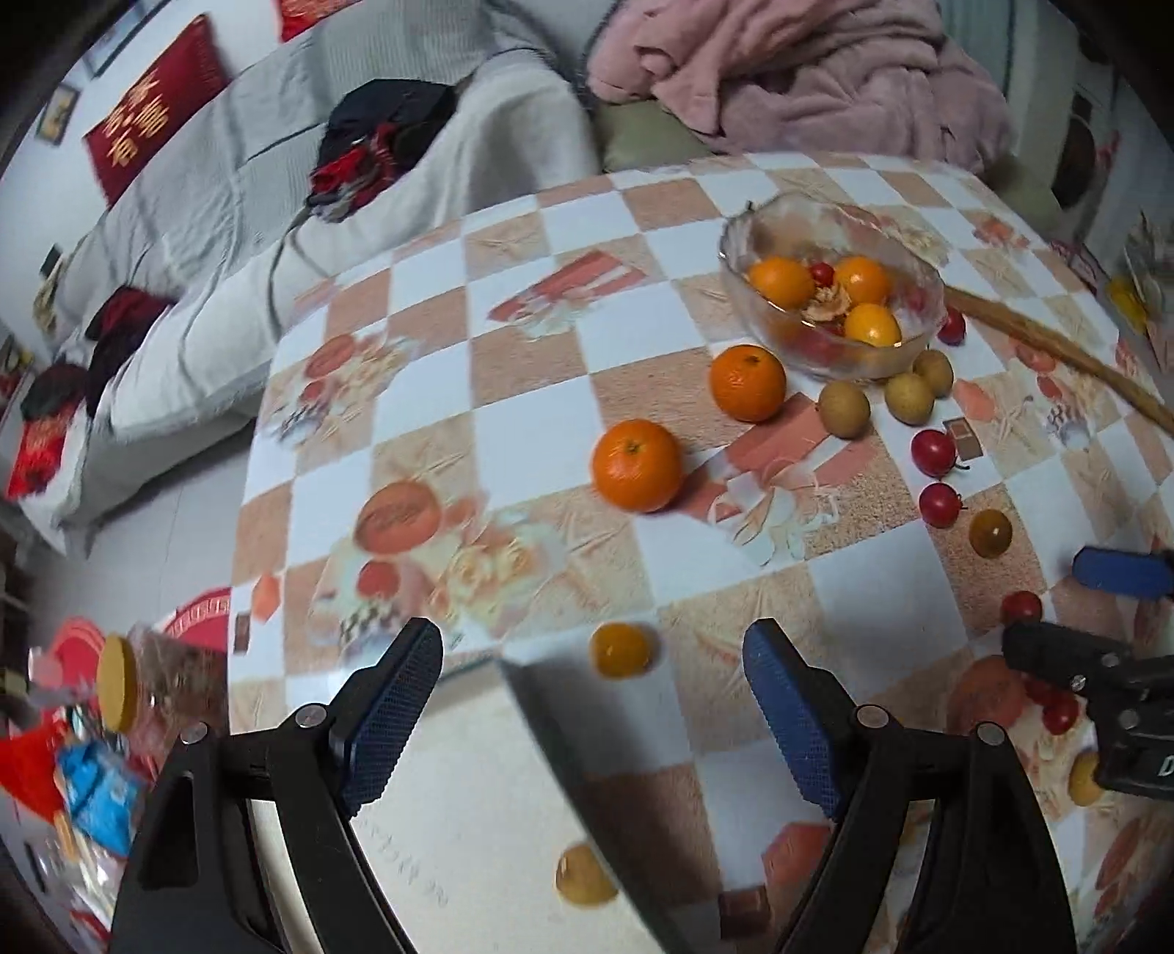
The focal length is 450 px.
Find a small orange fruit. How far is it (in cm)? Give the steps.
Pixel: (637, 468)
Edge pixels: (631, 419), (642, 511)
Apparent span = sqrt((642 - 631)^2 + (511 - 419)^2) = 93 px
Actual span ≈ 3.7 cm
Distance = focal length * actual span / apparent span = 450 * 3.7 / 93 = 17.9 cm
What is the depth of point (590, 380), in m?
0.236
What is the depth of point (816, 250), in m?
0.236
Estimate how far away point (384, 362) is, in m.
0.279
